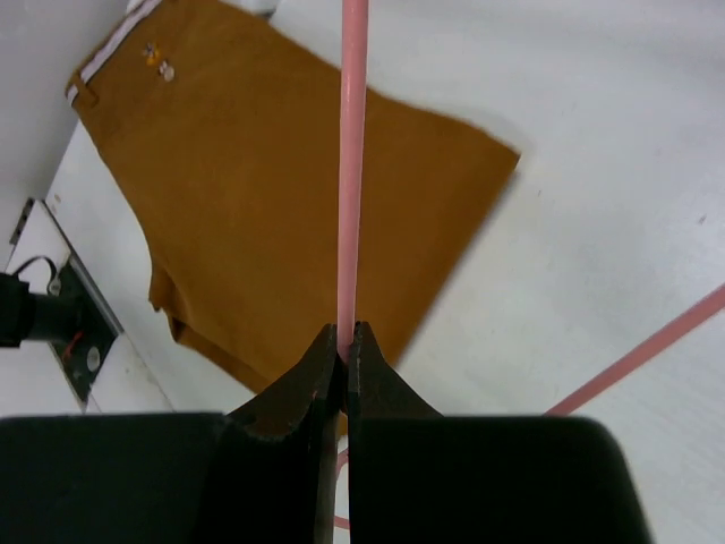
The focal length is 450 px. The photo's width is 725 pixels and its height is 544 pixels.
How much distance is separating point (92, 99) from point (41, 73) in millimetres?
226

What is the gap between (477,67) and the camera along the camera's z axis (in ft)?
1.068

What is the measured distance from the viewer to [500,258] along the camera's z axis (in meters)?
0.294

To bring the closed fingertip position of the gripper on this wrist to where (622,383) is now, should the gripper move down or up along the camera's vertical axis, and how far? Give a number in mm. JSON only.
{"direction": "down", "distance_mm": 40}

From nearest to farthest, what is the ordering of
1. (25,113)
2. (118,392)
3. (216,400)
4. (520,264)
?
(520,264)
(216,400)
(118,392)
(25,113)

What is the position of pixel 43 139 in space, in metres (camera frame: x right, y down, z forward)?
(-0.536, -0.226, 0.738)

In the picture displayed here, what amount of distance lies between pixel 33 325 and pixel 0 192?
0.346 metres

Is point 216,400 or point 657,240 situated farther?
point 216,400

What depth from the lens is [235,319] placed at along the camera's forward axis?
15.67 inches

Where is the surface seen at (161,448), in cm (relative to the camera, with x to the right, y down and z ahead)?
(-1.5, 1.2, 3.2)

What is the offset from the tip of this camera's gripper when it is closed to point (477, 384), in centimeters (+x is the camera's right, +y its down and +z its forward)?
(7.8, 5.1, 14.0)

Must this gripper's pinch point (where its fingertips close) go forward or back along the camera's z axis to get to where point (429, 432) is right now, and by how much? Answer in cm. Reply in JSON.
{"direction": "back", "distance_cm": 11.7}

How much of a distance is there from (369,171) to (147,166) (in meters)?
0.280

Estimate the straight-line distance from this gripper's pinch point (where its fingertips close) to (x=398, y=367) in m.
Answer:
0.182

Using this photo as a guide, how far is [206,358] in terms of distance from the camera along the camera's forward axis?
44.4 cm

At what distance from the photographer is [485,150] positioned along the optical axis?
0.279 meters

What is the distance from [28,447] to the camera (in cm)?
3.2

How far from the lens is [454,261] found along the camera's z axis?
30.0cm

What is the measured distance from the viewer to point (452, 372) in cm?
30.0

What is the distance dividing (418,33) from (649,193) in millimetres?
220

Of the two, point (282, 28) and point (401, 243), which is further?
point (282, 28)

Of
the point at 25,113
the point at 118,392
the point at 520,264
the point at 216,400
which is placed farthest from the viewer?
the point at 25,113

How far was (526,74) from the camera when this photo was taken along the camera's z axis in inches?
11.96

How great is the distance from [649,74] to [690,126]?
0.041 m

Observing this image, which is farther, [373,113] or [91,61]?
[91,61]

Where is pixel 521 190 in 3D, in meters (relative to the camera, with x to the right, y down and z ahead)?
(0.103, -0.055, 0.293)

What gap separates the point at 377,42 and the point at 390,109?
8.0 cm
